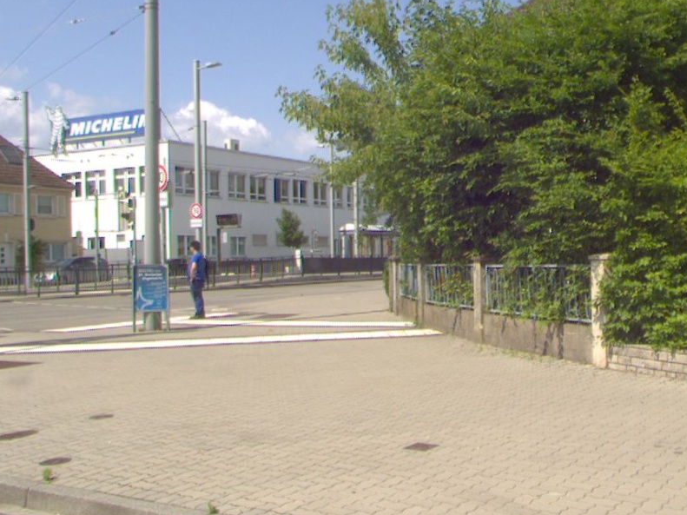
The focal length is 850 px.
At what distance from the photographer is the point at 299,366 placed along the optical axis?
10.7 metres

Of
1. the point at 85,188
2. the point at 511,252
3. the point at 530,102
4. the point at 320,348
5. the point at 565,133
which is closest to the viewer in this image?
the point at 565,133

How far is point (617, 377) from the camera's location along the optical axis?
871 cm

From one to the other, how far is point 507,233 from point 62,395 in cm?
603

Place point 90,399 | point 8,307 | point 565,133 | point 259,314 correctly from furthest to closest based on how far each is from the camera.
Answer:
point 8,307 > point 259,314 > point 565,133 > point 90,399

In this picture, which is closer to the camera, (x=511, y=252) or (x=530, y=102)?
(x=530, y=102)

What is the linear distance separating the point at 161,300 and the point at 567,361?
9514mm

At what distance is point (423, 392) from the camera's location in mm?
8377

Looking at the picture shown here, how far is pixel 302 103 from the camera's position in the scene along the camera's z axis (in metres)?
16.1

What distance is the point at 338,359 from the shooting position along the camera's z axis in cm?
1135

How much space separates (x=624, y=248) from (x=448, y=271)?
162 inches

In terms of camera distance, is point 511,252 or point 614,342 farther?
point 511,252

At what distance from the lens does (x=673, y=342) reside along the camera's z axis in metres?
8.44

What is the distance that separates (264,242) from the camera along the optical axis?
76449 millimetres

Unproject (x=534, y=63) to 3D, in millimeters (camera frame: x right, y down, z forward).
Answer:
(2253, -2189, 9812)

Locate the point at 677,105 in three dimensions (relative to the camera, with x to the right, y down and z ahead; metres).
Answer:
(3.99, -1.74, 9.77)

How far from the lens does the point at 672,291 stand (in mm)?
8464

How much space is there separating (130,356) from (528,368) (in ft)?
19.4

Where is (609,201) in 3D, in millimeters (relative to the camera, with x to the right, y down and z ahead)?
(3041, -616, 9425)

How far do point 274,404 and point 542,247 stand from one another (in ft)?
14.3

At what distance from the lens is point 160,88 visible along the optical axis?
17.3 m

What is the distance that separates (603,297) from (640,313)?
1.75 feet

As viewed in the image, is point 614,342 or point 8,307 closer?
point 614,342
